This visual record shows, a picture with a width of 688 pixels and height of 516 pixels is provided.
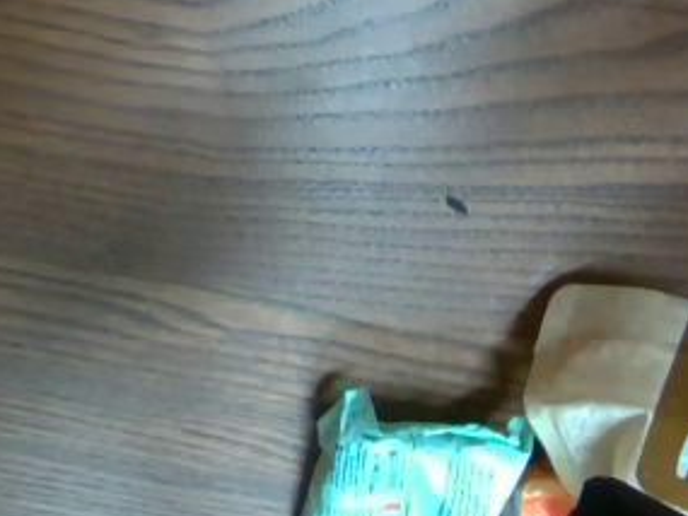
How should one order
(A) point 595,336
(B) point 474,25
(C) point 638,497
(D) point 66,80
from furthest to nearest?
(A) point 595,336, (B) point 474,25, (D) point 66,80, (C) point 638,497

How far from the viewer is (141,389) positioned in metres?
0.284

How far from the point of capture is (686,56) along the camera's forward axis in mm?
289

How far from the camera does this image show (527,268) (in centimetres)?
29.9

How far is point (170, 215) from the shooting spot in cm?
26.9

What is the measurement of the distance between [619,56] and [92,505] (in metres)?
0.249

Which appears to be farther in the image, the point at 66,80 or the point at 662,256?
the point at 662,256

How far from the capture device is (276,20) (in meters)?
0.260

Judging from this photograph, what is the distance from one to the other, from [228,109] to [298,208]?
0.139 feet

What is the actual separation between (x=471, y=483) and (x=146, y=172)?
0.153m

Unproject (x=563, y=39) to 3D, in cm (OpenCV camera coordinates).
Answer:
(7.1, -7.4, 28.0)

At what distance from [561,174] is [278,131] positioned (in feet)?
0.328

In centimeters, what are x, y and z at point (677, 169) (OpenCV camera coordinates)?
(11.3, -3.1, 30.0)

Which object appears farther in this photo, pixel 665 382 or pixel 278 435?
pixel 278 435

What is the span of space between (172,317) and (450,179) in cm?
10.9

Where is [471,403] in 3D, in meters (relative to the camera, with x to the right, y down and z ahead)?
(0.045, 0.054, 0.309)

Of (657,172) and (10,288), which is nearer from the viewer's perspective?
(10,288)

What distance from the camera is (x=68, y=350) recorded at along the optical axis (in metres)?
0.275

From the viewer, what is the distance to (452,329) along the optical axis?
0.300 meters

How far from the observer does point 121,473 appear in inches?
11.48

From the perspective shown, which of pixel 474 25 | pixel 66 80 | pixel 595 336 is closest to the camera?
pixel 66 80

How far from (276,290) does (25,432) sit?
109 mm

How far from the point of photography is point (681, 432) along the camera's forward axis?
9.88 inches
